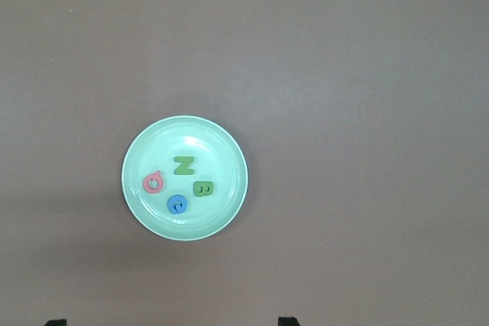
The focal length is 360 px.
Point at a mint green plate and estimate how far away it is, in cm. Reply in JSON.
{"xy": [185, 169], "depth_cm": 57.9}
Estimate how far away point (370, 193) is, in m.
0.583
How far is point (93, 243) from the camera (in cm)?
60.6
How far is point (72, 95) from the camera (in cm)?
56.9
